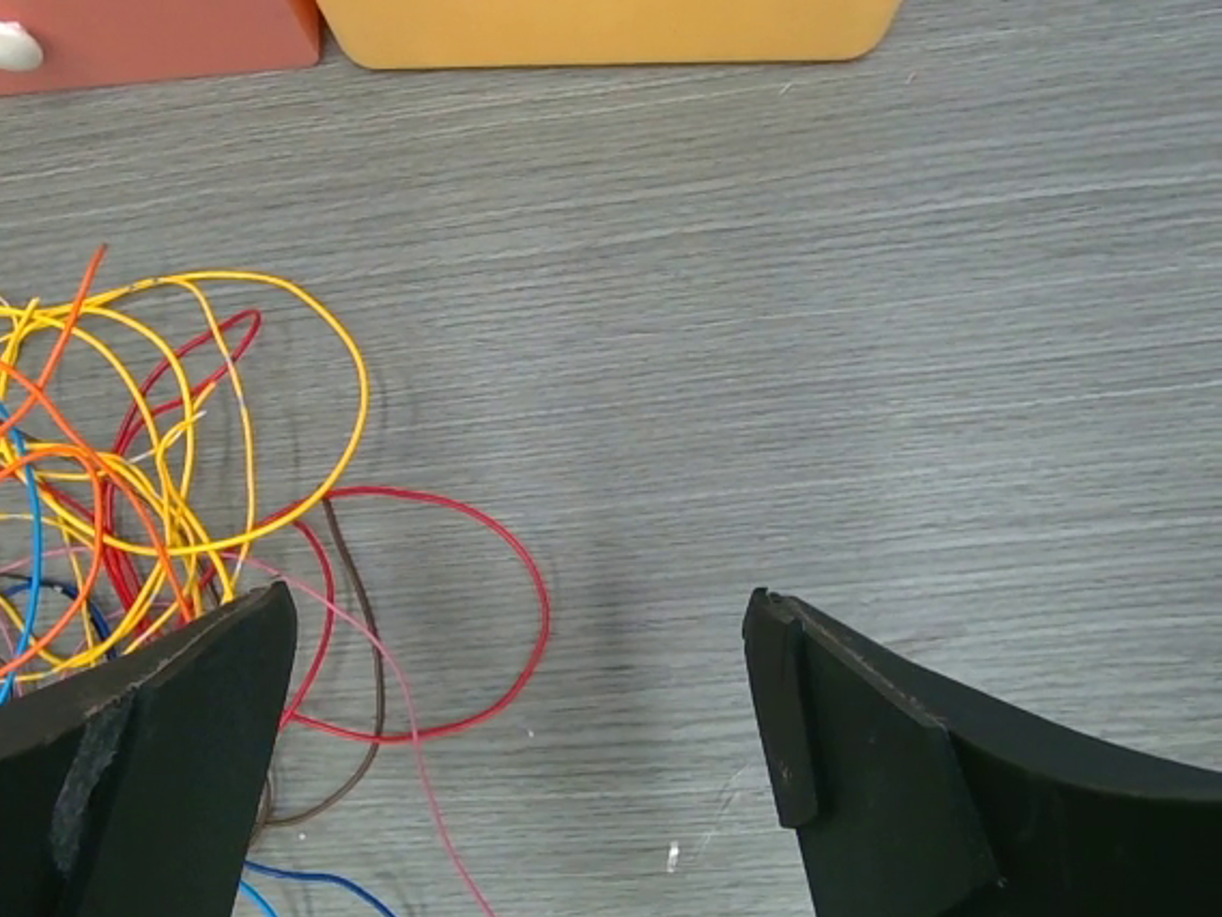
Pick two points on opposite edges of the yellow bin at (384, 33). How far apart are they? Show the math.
Physical size ≈ 16.8 cm
Edge pixels: (336, 34), (883, 34)
Apparent size = 883 - 336 = 547 px
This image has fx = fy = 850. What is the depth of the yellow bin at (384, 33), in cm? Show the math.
Depth = focal length × physical size / apparent size = 850 × 16.8 / 547 = 26.1 cm
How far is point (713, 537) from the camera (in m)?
0.252
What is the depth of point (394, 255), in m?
0.273
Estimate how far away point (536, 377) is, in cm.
26.3
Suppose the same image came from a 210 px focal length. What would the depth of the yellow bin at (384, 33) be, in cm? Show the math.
Depth = focal length × physical size / apparent size = 210 × 16.8 / 547 = 6.4 cm
